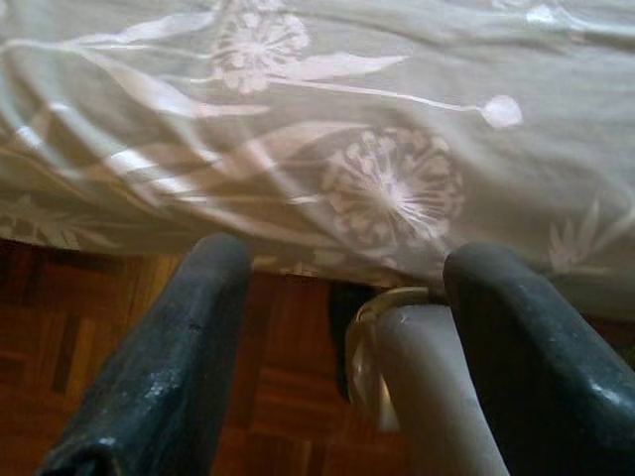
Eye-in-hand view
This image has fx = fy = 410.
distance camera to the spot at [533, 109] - 21 centimeters
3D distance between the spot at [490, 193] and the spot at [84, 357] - 73 centimeters
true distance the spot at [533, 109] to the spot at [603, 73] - 4 centimeters
